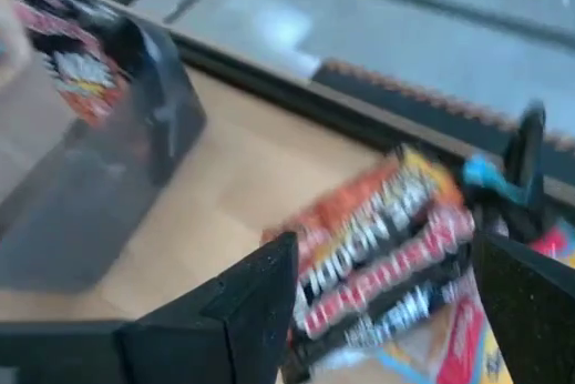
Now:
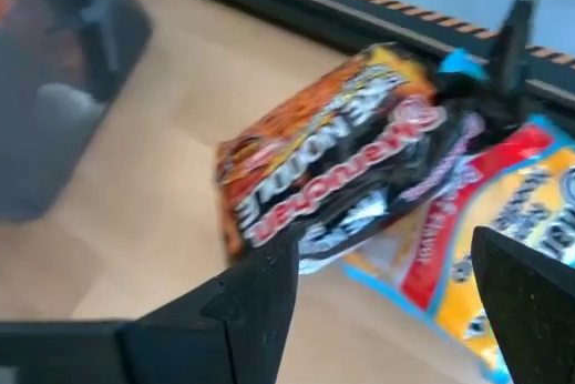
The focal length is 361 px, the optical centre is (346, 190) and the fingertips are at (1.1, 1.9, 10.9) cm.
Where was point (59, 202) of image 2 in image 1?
[110, 275]
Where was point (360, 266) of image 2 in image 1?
[396, 357]
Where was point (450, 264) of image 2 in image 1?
[481, 359]
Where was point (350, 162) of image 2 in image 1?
[392, 259]
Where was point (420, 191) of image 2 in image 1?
[454, 288]
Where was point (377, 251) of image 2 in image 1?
[414, 343]
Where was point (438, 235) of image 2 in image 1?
[469, 331]
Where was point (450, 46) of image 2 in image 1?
[471, 144]
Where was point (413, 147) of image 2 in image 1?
[449, 249]
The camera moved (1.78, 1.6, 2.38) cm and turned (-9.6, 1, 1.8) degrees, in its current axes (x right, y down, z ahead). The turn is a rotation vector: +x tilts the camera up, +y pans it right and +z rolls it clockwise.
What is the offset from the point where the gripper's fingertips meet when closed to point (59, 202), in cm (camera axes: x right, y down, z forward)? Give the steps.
In image 1: (110, 275)
Lens distortion: small
Corrected for the turn = (110, 275) rotated by (9.6, -1, -1.8) degrees = (109, 221)
Shift in x = 109 - 59 = 50 px
Pixels from centre = 109 - 346 = -237 px
Depth = (focal length * move right - pixels from centre * move ahead) / shift = (361 * 1.78 - (-237) * 2.38) / 50 = (642.58 - (-564.06)) / 50 = 1206.64 / 50 = 24.1 cm
Right of the camera ~ -19.4 cm
Down from the camera ~ 0.8 cm
Offset = (right, down, depth) - fingertips = (-19.4, 0.8, 24.1) - (1.1, 1.9, 10.9) = (-20.5, -1.1, 13.2) cm
Is that point where the fingertips would close? no
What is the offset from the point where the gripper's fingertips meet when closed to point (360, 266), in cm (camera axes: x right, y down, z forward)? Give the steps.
In image 1: (396, 357)
Lens distortion: small
Corrected for the turn = (396, 357) rotated by (9.6, -1, -1.8) degrees = (391, 287)
Shift in x = 391 - 360 = 31 px
Pixels from centre = 391 - 346 = 45 px
Depth = (focal length * move right - pixels from centre * move ahead) / shift = (361 * 1.78 - 45 * 2.38) / 31 = (642.58 - 107.1) / 31 = 535.48 / 31 = 17.3 cm
Right of the camera = (x - centre x) * depth / focal length = (360 - 346) * 17.3 / 361 = 0.7 cm
Down from the camera = (y - centre y) * depth / focal length = (266 - 190) * 17.3 / 361 = 3.6 cm
Offset = (right, down, depth) - fingertips = (0.7, 3.6, 17.3) - (1.1, 1.9, 10.9) = (-0.4, 1.7, 6.4) cm
Is that point where the fingertips would close? no
